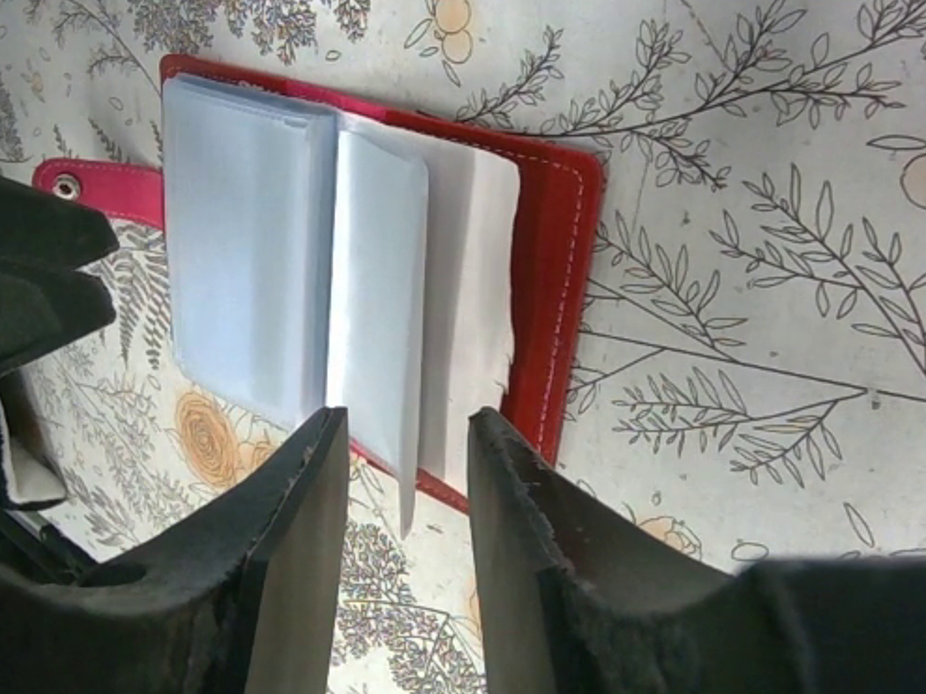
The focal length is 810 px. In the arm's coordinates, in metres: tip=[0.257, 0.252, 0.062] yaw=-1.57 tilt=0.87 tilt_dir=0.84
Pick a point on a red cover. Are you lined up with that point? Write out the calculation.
Red cover: at (558, 171)
Going straight down, the gripper lands at: (566, 343)
Error right in the image ≈ -0.004 m
Error up in the image ≈ 0.039 m
Image right, in the arm's axes = (cos(yaw), sin(yaw)) = (cos(-1.57), sin(-1.57)) = (0.001, -1.000)
Image up, in the arm's axes = (-sin(yaw), cos(yaw)) = (1.000, 0.001)
Move = error right * image right + error up * image up = -0.004 * (0.001, -1.000) + 0.039 * (1.000, 0.001) = (0.039, 0.004) m
Target = tip + move = (0.257, 0.252) + (0.039, 0.004) = (0.296, 0.256) m
Distance to move = sqrt(0.039^2 + 0.004^2) = 0.039 m
Lined up (within 0.02 m)? 0.039 >= 0.02, so no
